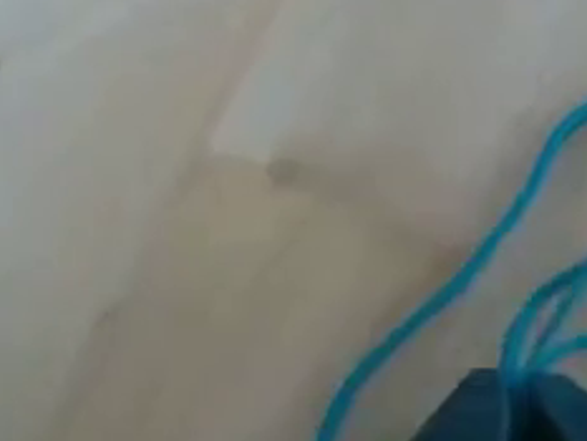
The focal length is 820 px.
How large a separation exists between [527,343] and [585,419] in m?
0.029

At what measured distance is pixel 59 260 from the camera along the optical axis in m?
0.123

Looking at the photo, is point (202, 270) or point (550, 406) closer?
point (550, 406)

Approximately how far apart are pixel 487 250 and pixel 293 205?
29mm

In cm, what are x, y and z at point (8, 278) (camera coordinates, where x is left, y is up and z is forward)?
(3.8, -0.8, 12.3)

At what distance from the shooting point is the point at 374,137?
0.126 metres

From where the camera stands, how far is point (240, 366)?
115 millimetres

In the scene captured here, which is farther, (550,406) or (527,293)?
(527,293)

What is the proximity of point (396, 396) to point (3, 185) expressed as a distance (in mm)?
64

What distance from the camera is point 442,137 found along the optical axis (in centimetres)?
12.5

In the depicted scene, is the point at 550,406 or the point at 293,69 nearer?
the point at 550,406

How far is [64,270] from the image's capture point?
122mm

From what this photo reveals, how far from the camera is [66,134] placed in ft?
0.427

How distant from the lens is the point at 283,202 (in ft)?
0.405

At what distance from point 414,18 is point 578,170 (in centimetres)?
3.6

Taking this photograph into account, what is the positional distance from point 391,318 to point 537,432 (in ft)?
0.100

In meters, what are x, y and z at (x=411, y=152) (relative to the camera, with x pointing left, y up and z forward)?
(-0.018, 0.010, 0.125)

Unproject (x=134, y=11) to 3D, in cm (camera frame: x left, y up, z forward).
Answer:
(2.4, 3.2, 13.7)

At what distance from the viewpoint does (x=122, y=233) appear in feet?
0.406

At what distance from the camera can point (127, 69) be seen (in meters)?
0.134

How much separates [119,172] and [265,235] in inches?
0.92
